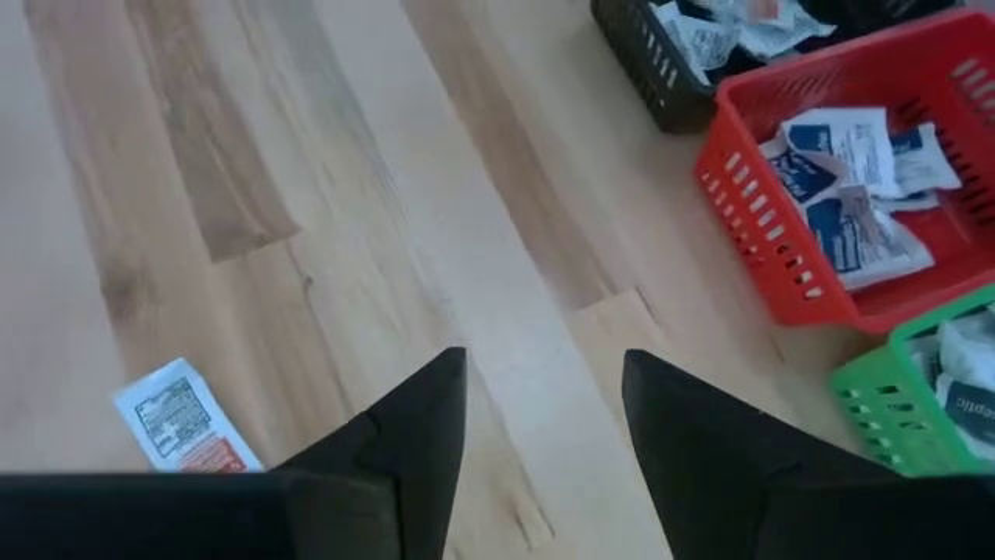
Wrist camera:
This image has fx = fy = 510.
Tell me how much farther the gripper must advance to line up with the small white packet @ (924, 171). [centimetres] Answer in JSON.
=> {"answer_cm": 16.4}
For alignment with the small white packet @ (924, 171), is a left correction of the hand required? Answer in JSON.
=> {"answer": false}
